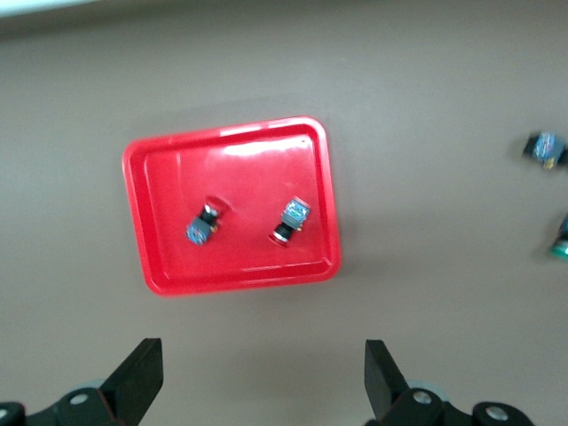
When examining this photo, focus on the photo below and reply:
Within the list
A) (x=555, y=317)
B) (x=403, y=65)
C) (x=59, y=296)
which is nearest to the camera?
(x=403, y=65)

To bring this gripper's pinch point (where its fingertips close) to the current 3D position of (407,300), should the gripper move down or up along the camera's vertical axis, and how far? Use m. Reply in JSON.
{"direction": "down", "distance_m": 0.080}

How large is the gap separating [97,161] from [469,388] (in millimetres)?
756

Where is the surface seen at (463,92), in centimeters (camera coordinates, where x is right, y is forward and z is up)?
(27.4, 52.8, 19.2)

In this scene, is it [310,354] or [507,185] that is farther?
[310,354]

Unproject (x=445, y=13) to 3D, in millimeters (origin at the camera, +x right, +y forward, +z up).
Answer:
(239, 514, 306)

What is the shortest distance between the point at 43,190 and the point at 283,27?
496 mm

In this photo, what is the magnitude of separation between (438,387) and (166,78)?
0.703m

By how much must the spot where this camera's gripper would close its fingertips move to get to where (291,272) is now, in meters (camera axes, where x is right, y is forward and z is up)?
(0.018, 0.409, -0.031)

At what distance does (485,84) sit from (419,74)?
0.336 ft

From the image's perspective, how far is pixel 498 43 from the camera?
0.514m

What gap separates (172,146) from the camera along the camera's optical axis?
1.832 feet

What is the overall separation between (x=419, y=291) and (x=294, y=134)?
33.5 centimetres

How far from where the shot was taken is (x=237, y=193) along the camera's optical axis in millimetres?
576

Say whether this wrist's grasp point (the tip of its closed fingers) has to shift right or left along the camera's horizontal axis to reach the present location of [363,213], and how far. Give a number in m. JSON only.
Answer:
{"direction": "right", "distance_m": 0.137}

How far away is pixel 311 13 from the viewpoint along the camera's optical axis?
0.528m

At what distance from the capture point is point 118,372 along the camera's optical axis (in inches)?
4.70

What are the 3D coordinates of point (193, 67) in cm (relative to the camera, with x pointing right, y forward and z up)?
(-15.0, 55.2, 24.2)

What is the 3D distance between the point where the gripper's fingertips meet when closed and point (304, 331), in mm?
464

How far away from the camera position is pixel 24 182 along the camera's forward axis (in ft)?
1.976

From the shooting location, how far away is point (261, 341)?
2.012ft

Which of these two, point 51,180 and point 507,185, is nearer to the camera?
point 507,185

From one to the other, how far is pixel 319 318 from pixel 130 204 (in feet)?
1.257

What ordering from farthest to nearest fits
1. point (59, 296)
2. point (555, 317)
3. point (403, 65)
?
point (59, 296) → point (555, 317) → point (403, 65)

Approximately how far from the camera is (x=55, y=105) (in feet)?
1.897

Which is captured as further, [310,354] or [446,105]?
[310,354]

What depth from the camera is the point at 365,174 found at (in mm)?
557
